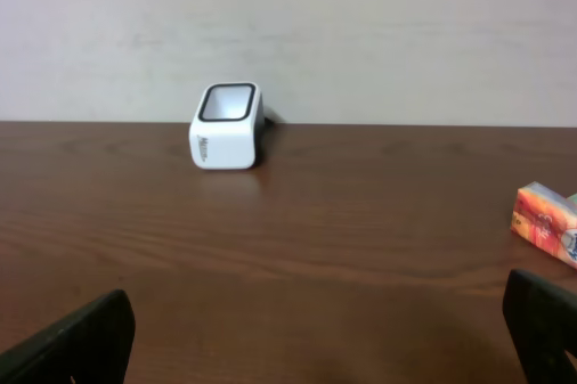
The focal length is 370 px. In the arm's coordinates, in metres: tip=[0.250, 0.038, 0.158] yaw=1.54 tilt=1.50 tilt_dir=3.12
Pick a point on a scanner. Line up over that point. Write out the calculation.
Scanner: pixel (227, 140)
Where the gripper would land: below the image
Offset right in the image ≈ -0.108 m
Offset up in the image ≈ 0.362 m
Image right, in the arm's axes = (cos(yaw), sin(yaw)) = (cos(1.54), sin(1.54)) = (0.031, 1.000)
Image up, in the arm's axes = (-sin(yaw), cos(yaw)) = (-1.000, 0.031)
Move = offset right · image right + offset up · image up = -0.108 · (0.031, 1.000) + 0.362 · (-1.000, 0.031) = (-0.365, -0.097) m
Target = tip + move = (0.250, 0.038) + (-0.365, -0.097) = (-0.115, -0.059) m
Length of the move = √((-0.365)² + (-0.097)²) = 0.378 m
Lined up to begin with (within 0.02 m)? 0.378 ≥ 0.02, so no
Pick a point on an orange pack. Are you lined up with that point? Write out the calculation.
Orange pack: pixel (561, 227)
Where the gripper would land: below the image
Offset right in the image ≈ 0.206 m
Offset up in the image ≈ 0.186 m
Image right, in the arm's axes = (cos(yaw), sin(yaw)) = (cos(1.54), sin(1.54)) = (0.031, 1.000)
Image up, in the arm's axes = (-sin(yaw), cos(yaw)) = (-1.000, 0.031)
Move = offset right · image right + offset up · image up = 0.206 · (0.031, 1.000) + 0.186 · (-1.000, 0.031) = (-0.180, 0.212) m
Target = tip + move = (0.250, 0.038) + (-0.180, 0.212) = (0.070, 0.250) m
Length of the move = √((-0.180)² + 0.212²) = 0.278 m
Lined up (within 0.02 m)? 0.278 ≥ 0.02, so no
